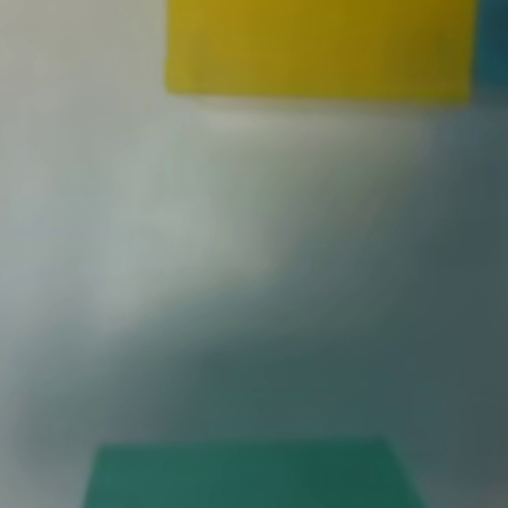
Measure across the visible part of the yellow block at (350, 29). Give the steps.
Real span ≈ 4.1 cm
Edges: (169, 29), (474, 29)
Span in the image = 474 - 169 = 305 px
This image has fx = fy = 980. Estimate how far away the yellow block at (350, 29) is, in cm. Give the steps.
Depth = focal length * real span / span in the image = 980 * 4.1 / 305 = 13.2 cm
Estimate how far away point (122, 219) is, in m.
0.173
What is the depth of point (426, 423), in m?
0.173
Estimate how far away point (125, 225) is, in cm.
17.3
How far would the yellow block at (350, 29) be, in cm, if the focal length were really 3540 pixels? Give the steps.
Depth = focal length * real span / span in the image = 3540 * 4.1 / 305 = 47.6 cm
